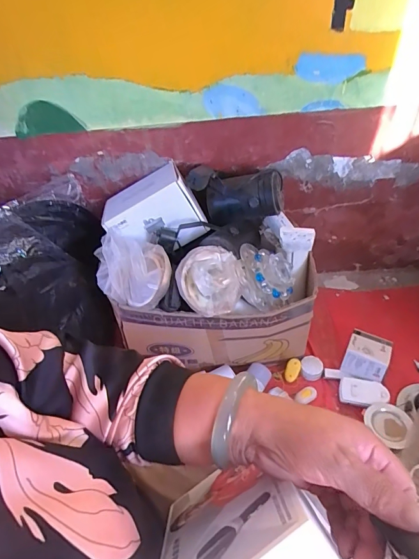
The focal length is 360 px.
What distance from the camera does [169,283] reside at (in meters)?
0.72

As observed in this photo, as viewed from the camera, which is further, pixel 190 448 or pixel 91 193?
pixel 91 193

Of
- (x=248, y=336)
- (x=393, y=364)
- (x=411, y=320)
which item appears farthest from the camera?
(x=411, y=320)

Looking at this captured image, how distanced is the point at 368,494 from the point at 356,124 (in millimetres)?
773

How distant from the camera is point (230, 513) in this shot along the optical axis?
27.4cm

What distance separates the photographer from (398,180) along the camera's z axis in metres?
0.90

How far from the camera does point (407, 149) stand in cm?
83.6

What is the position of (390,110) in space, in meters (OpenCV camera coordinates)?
(0.386, -0.359, 0.772)

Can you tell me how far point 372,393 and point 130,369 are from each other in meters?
0.71

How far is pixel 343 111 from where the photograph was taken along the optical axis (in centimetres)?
77.0

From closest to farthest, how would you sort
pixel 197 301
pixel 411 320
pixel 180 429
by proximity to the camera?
pixel 180 429 < pixel 197 301 < pixel 411 320

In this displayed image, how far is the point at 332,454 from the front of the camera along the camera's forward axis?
0.765 feet

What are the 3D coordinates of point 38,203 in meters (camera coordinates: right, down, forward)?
(-0.387, -0.172, 0.821)

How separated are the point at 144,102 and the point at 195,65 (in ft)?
0.54

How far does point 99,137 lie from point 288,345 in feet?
2.14

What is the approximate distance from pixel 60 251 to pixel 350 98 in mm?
724

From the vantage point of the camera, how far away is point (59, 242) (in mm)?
865

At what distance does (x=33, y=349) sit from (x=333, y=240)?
35.91 inches

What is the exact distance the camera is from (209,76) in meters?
0.93

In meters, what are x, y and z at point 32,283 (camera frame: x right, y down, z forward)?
(-0.399, 0.009, 0.817)

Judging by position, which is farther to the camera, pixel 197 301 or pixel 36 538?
pixel 197 301

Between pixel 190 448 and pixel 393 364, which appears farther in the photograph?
pixel 393 364

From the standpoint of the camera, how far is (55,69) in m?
0.69
